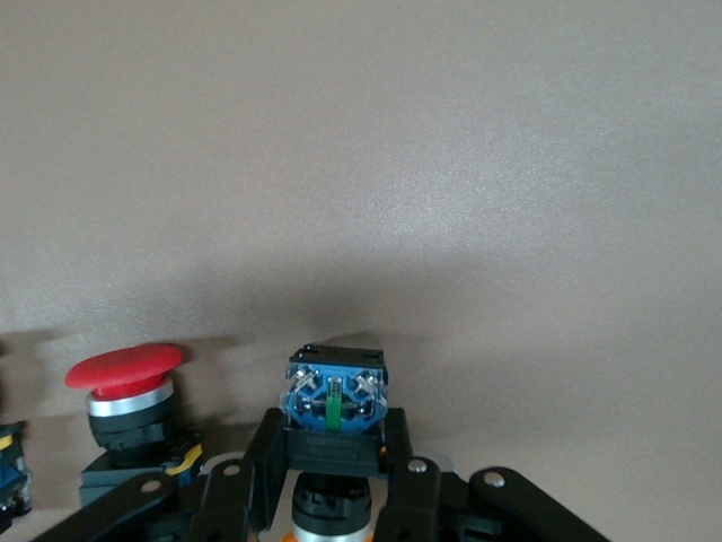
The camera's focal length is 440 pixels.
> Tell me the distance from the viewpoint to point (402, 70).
17.2 centimeters
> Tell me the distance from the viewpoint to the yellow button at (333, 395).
14.8 centimeters
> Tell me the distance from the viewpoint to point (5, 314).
18.9 centimeters
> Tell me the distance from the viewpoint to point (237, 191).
18.0 centimeters
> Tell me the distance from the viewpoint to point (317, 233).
17.8 centimeters
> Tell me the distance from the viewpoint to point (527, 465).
17.8 centimeters
